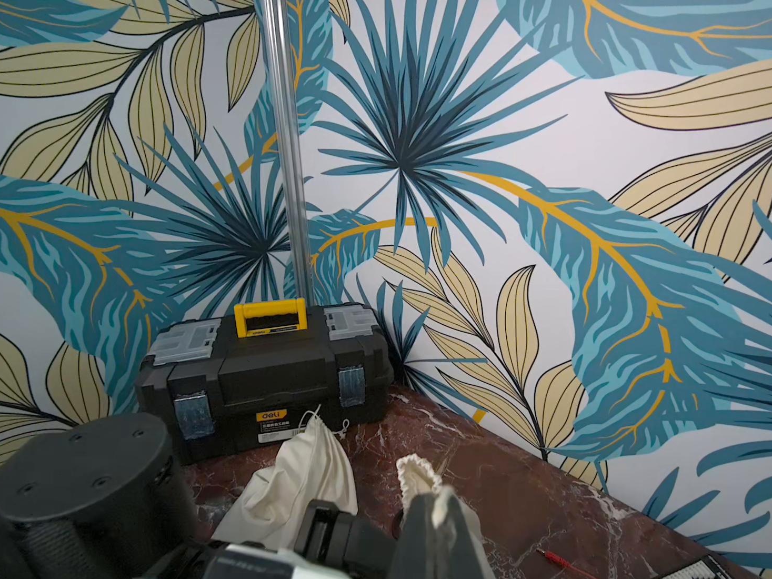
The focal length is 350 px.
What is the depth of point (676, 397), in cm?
53.2
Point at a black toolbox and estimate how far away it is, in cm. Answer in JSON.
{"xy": [236, 373], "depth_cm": 58.7}
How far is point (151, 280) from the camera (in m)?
0.666
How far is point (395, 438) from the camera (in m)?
0.706
